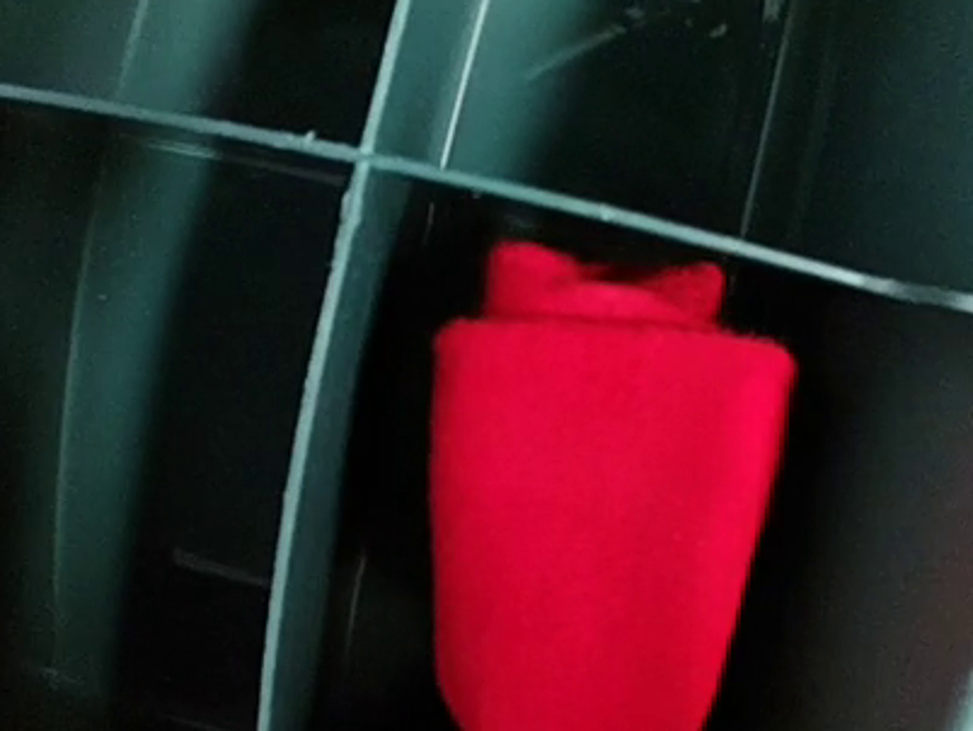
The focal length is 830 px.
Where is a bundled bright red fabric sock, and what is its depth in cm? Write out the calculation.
Pixel: (608, 429)
Edge pixels: (436, 567), (739, 600)
Size in pixels = sqrt((739 - 436)**2 + (600 - 567)**2) = 305 px
Actual size ~ 2.9 cm
Distance from the camera = focal length * actual size / size in pixels = 830 * 2.9 / 305 = 7.9 cm
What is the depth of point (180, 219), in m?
0.13
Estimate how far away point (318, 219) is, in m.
0.13
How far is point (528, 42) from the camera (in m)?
0.13
